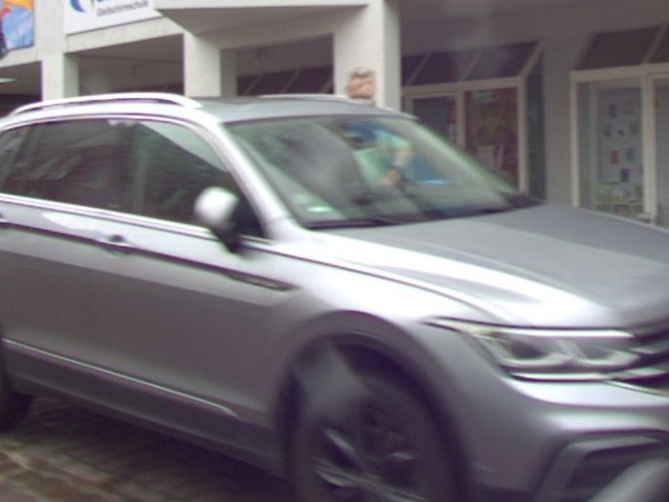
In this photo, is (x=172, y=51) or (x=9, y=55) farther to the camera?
(x=9, y=55)

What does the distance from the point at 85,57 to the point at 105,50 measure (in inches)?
38.6

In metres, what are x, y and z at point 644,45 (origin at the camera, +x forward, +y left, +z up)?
(11.30, -3.75, 2.41)

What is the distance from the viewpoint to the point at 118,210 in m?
4.28

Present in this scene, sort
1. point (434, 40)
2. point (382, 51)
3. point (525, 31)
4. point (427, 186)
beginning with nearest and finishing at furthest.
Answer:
point (427, 186) < point (382, 51) < point (525, 31) < point (434, 40)

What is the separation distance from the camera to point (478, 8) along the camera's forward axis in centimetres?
1134

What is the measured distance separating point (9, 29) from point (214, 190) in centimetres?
1554

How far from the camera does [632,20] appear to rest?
11413mm

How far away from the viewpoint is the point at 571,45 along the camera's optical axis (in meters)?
12.2

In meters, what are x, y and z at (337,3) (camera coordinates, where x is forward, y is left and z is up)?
(10.84, -0.04, 2.74)

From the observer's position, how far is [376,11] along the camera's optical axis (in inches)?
425

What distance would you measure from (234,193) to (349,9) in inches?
302

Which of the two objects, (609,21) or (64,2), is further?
(64,2)

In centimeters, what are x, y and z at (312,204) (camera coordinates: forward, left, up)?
(358, 8, 17)

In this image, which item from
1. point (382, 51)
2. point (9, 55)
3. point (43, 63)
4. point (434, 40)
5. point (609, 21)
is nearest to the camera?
point (382, 51)

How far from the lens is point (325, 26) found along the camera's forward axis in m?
11.4

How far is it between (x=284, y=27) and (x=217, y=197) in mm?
8776

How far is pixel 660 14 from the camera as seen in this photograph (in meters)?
11.1

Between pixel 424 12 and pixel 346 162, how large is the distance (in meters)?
6.84

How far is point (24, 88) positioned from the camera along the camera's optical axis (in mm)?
21896

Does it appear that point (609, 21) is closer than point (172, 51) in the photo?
Yes

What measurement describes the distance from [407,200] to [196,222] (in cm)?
102

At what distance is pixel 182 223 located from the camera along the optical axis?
15.2ft
